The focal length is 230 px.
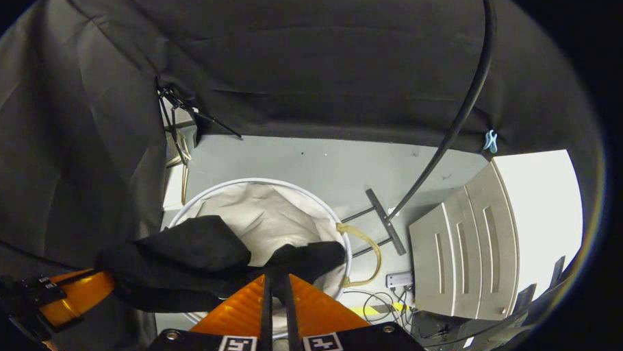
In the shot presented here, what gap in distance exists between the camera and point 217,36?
59.8 centimetres

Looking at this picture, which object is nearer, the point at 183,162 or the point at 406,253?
the point at 406,253

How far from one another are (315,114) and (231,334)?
1.02 m

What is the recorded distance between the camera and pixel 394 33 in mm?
546

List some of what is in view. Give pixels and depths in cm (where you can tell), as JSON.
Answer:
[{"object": "loop handle", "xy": [366, 256], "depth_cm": 86.3}, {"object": "grey panelled cabinet", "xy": [463, 262]}, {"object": "booth floor", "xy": [309, 162], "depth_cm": 109.4}]

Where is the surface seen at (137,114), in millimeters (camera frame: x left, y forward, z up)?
(774, 723, 329)

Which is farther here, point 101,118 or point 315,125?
point 315,125

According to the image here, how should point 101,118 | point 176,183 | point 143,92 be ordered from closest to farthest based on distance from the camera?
point 101,118, point 143,92, point 176,183

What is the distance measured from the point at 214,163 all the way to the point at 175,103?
1.431 ft

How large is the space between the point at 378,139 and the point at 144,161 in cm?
120.6

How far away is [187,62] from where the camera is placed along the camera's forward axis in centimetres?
70.5

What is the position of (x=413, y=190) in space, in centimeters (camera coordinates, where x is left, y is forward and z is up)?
(-31.1, 60.2, -5.0)

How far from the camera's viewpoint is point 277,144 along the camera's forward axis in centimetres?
115.6

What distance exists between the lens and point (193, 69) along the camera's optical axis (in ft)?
2.46

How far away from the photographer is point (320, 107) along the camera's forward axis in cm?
95.5

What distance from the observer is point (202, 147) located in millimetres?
1179

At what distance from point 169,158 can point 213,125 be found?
338 millimetres

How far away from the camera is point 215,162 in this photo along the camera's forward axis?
112.0cm
